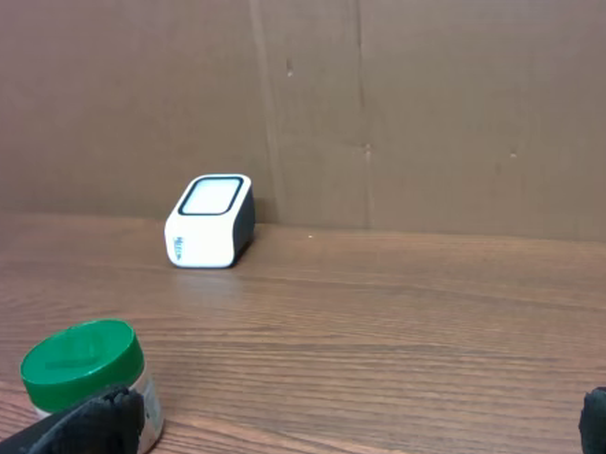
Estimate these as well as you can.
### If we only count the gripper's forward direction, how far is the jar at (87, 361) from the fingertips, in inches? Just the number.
5.8

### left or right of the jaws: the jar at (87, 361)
left

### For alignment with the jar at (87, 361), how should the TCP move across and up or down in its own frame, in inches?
7.0 left, then 4.3 down

